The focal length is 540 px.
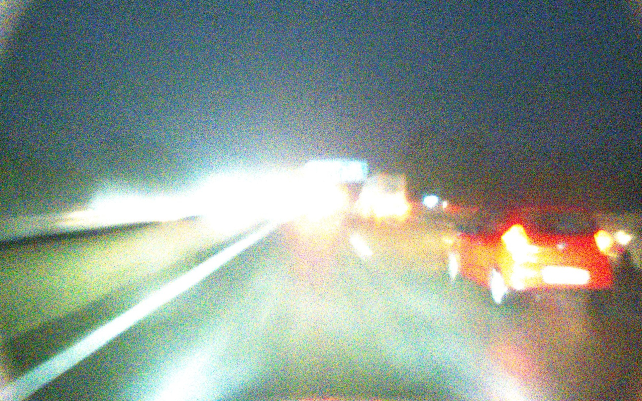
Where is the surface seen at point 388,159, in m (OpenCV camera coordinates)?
(5.85, -3.38, 51.16)

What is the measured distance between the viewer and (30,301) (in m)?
6.36

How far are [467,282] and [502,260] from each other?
1748mm

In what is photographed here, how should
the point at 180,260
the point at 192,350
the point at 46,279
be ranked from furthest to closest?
the point at 180,260 > the point at 46,279 > the point at 192,350

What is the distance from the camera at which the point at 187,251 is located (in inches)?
552

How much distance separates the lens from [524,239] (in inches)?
284

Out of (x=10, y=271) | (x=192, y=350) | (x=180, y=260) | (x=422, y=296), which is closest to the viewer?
(x=192, y=350)

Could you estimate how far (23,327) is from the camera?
19.5ft

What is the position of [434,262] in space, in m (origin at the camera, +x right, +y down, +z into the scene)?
(2.70, 1.54, 13.48)

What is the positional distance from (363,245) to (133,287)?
32.6 ft

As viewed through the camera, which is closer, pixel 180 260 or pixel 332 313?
pixel 332 313

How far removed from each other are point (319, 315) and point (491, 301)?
114 inches

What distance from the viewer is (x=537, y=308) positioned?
666 centimetres

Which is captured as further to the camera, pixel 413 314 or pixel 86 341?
pixel 413 314

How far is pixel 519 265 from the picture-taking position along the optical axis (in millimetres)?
7217

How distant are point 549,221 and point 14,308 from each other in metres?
6.29

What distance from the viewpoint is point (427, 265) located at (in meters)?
13.0

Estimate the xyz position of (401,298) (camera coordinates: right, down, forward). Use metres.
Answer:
(1.19, 1.53, 8.57)

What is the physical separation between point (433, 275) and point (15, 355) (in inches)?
313

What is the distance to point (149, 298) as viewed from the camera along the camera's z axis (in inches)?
310

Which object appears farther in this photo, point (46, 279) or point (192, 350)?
point (46, 279)

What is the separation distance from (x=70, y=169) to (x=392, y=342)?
208ft

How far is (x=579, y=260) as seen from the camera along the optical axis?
6.25 meters
